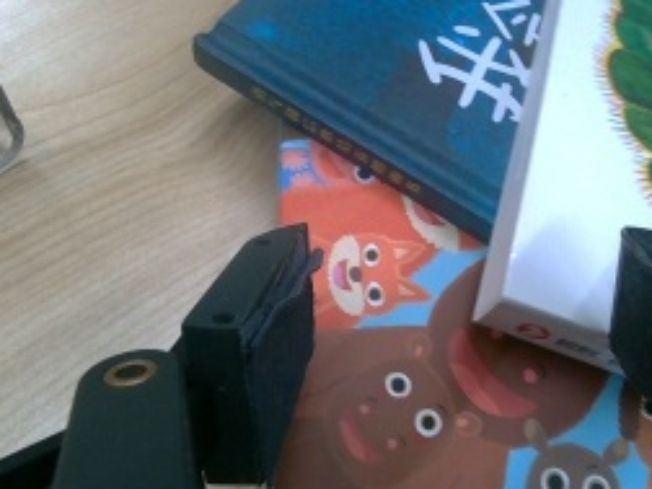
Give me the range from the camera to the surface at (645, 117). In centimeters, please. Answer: 12.7 cm
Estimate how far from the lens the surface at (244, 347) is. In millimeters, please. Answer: 70 mm
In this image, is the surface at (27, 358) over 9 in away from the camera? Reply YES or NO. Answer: NO
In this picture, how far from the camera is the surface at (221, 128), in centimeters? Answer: 16.5 cm
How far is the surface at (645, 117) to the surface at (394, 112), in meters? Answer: 0.061 m
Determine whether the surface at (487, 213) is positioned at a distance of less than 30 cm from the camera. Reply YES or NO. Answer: YES
